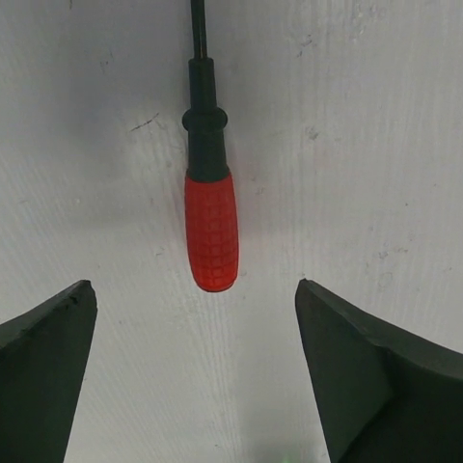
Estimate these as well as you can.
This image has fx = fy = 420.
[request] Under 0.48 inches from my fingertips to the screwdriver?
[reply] No.
